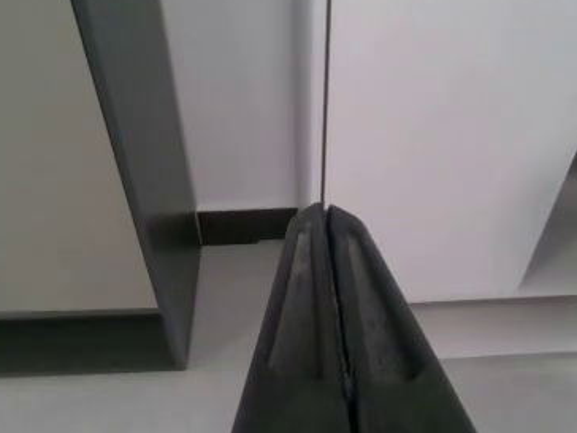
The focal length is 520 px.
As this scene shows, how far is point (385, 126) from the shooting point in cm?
50.3

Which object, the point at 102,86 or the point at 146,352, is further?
the point at 146,352

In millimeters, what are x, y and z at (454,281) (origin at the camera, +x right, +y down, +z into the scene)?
(208, 82, 647)

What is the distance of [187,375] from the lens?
0.74 metres

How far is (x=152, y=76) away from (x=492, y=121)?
39.6cm

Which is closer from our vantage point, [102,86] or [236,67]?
[102,86]

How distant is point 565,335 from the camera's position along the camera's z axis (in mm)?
741

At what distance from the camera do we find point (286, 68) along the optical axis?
757 millimetres

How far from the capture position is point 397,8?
17.07 inches

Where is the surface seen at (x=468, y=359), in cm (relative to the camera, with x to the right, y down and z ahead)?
(26.7, 21.3, 76.0)

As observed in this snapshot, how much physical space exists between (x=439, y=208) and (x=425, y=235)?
4.0 cm

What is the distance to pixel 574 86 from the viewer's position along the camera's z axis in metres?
0.49

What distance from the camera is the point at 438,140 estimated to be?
51.4cm

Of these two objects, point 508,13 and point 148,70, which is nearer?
point 508,13

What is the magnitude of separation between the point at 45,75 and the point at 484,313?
64.2cm

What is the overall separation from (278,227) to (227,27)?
35.5 centimetres

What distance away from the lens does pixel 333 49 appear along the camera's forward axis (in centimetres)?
45.6

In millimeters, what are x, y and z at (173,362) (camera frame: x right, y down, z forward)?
(-166, 210, 732)

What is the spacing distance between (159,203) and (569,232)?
0.57m

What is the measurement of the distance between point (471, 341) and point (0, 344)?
0.69 metres

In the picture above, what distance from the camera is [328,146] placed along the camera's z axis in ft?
1.69
